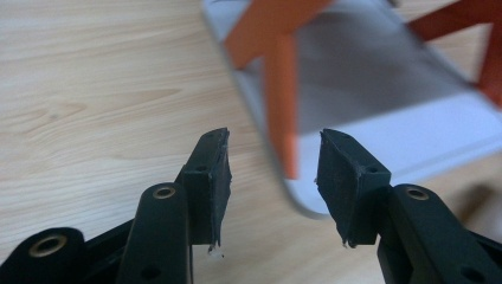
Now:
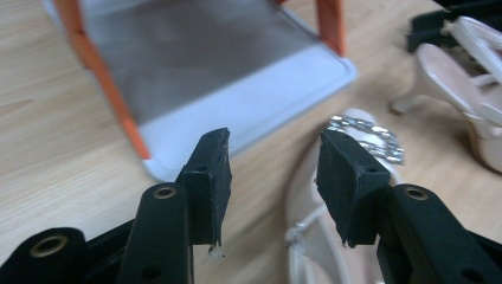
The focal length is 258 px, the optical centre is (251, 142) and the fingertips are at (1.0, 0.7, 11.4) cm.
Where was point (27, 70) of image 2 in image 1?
[179, 61]
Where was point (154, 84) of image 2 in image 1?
[299, 99]
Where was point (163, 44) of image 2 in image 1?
[308, 60]
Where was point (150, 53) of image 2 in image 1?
[296, 67]
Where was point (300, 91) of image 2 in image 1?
[452, 142]
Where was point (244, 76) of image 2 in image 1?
[389, 111]
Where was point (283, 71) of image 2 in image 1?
[432, 115]
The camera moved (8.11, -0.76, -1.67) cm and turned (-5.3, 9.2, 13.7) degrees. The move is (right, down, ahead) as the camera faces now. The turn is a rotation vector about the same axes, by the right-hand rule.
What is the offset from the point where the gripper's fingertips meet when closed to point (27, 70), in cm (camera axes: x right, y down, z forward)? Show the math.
Match in image 1: (179, 61)
Lens distortion: small
Without the rotation = (179, 61) rotated by (5.3, -9.2, -13.7) degrees = (106, 54)
Disparity in x = 106 - 27 = 79 px
Pixels from centre = 106 - 251 = -145 px
Depth = (focal length · move right - pixels from centre · move ahead) / disparity = (258 · 8.11 - (-145) · (-1.67)) / 79 = (2092.38 - 242.15) / 79 = 1850.23 / 79 = 23.4 cm
Right of the camera ≈ -20.5 cm
Down from the camera ≈ -6.6 cm
Offset = (right, down, depth) - fingertips = (-20.5, -6.6, 23.4) - (1.0, 0.7, 11.4) = (-21.5, -7.3, 12.0) cm
Between the fingers? no
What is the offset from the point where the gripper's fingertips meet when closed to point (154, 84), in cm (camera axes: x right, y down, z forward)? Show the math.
Match in image 1: (299, 99)
Lens distortion: small
Without the rotation = (299, 99) rotated by (5.3, -9.2, -13.7) degrees = (244, 70)
Disparity in x = 244 - 154 = 90 px
Pixels from centre = 244 - 251 = -7 px
Depth = (focal length · move right - pixels from centre · move ahead) / disparity = (258 · 8.11 - (-7) · (-1.67)) / 90 = (2092.38 - 11.69) / 90 = 2080.69 / 90 = 23.1 cm
Right of the camera = (x - centre x) · depth / focal length = (154 - 251) · 23.1 / 258 = -8.7 cm
Down from the camera = (y - centre y) · depth / focal length = (84 - 142) · 23.1 / 258 = -5.2 cm
Offset = (right, down, depth) - fingertips = (-8.7, -5.2, 23.1) - (1.0, 0.7, 11.4) = (-9.7, -5.9, 11.7) cm
Between the fingers? no
